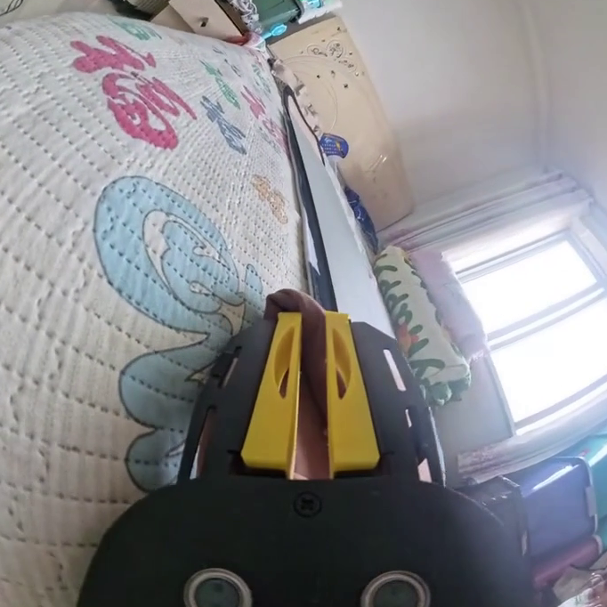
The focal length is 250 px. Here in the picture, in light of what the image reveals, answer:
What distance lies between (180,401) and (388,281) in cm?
156.8

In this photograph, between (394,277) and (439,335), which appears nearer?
(439,335)

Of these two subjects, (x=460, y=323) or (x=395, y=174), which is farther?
(x=395, y=174)

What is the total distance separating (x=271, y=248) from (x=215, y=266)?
94mm

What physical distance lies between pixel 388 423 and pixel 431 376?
127.7cm

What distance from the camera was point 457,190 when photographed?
7.636 feet

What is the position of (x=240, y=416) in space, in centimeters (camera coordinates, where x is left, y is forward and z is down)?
(2.0, 7.1, 3.5)

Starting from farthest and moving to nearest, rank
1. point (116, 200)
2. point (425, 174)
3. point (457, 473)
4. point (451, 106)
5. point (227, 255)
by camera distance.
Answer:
1. point (425, 174)
2. point (451, 106)
3. point (457, 473)
4. point (227, 255)
5. point (116, 200)

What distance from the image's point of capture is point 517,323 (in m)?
1.686

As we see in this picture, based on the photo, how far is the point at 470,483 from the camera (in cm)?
97.7

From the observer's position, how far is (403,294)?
4.725 feet

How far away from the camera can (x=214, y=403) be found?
75 mm

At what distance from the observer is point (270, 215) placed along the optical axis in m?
0.269

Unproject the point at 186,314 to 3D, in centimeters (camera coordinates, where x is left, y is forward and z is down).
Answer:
(6.1, 12.2, 0.5)

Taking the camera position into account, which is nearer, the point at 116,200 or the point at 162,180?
the point at 116,200

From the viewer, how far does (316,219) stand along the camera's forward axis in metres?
0.426

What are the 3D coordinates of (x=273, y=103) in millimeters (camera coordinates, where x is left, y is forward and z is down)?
(114, 724, -712)

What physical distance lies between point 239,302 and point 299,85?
1.902 m

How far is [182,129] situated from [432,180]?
9.280 ft

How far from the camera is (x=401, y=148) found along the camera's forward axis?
2011mm

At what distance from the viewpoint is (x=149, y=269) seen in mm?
108

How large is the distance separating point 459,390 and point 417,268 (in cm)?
87.9

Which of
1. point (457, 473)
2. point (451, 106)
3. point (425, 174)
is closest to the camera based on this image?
point (457, 473)
